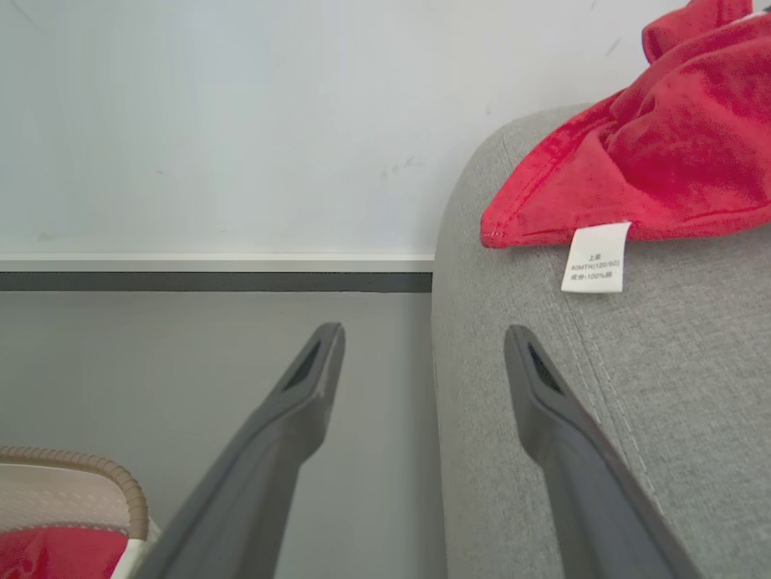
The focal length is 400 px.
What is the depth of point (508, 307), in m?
0.203
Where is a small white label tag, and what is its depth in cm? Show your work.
Position in the image: (595, 255)
Opposite edges: (569, 253), (622, 260)
Span in pixels = sqrt((622 - 569)**2 + (260 - 253)**2) = 53 px
True span ~ 2.2 cm
Depth = focal length * true span / span in pixels = 400 * 2.2 / 53 = 16.6 cm
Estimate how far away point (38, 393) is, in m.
0.474
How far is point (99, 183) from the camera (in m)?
0.490
